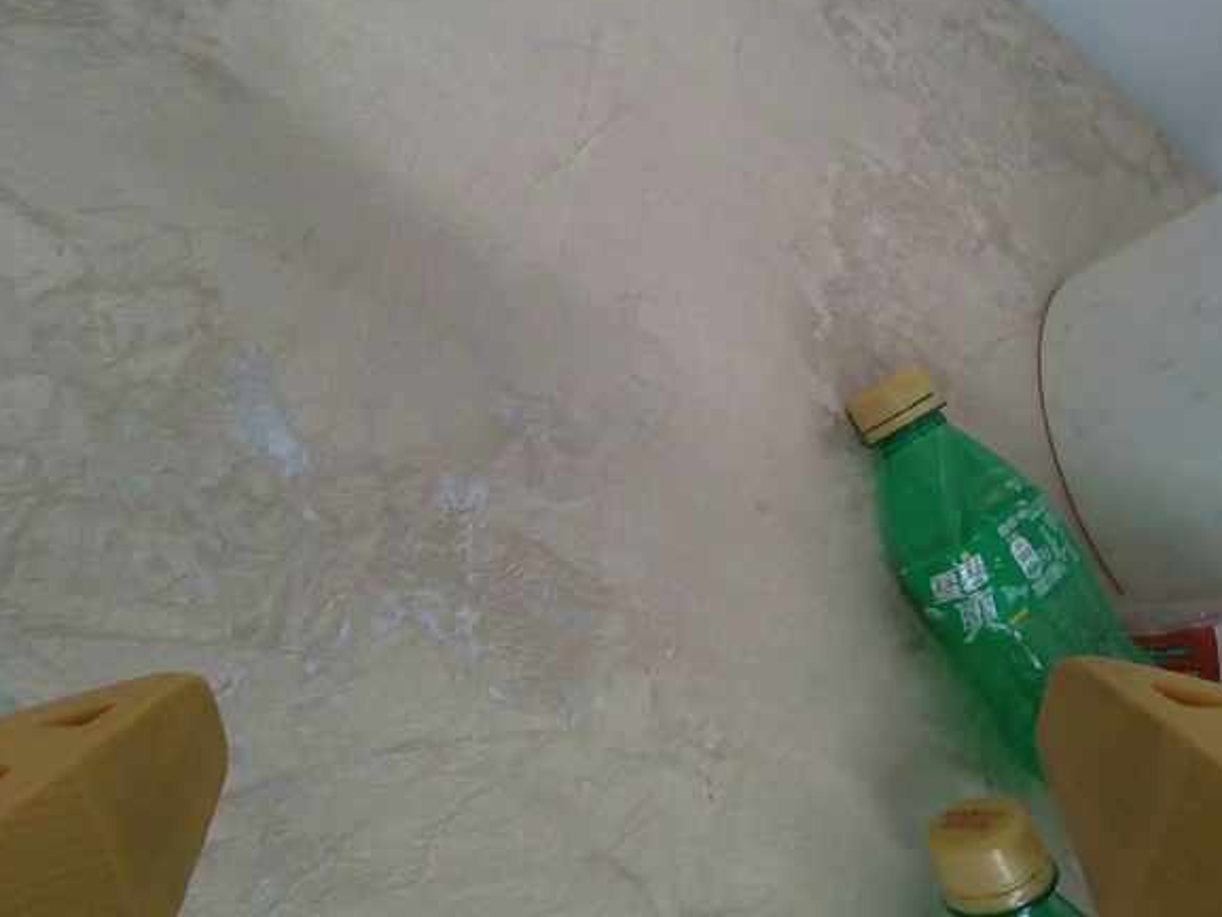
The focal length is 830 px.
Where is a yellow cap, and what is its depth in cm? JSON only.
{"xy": [990, 854], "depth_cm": 24.1}
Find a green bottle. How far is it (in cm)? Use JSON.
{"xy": [994, 572], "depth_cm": 27.0}
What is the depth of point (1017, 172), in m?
0.454
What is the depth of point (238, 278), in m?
0.211
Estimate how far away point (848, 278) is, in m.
0.343
